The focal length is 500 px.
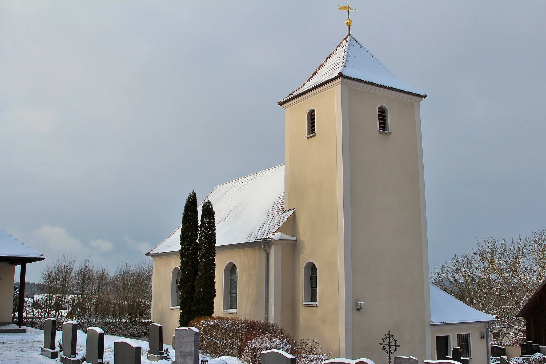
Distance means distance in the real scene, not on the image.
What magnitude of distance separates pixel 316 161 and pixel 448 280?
2337 cm

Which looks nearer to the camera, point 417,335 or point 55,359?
point 55,359

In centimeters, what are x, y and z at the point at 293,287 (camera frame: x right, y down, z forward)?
(84, 430, 2034)

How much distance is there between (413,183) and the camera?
20.8m

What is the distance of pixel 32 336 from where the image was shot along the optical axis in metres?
20.8

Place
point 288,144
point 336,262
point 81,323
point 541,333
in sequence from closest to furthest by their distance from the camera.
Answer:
point 336,262, point 288,144, point 541,333, point 81,323

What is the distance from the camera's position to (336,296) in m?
18.3

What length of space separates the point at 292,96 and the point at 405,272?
8.93 m

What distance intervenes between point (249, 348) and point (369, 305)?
546cm

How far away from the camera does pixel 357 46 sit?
2256 cm

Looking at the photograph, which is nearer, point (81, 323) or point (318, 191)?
point (318, 191)

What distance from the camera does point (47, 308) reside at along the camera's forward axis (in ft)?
121

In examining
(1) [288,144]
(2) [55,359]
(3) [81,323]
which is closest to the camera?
(2) [55,359]

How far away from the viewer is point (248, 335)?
16.2 metres

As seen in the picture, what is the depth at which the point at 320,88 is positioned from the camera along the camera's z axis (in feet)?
67.8

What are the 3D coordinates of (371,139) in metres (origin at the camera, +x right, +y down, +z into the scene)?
(3.96, -1.72, 20.00)

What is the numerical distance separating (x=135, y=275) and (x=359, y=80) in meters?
38.0

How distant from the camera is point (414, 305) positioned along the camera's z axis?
19.6 m

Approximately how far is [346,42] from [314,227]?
8.80 m

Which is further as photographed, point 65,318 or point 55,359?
point 65,318

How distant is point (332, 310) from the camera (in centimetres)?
1839

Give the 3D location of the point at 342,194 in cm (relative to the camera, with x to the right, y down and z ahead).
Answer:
(264, 47, 1877)

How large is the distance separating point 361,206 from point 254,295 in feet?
19.8
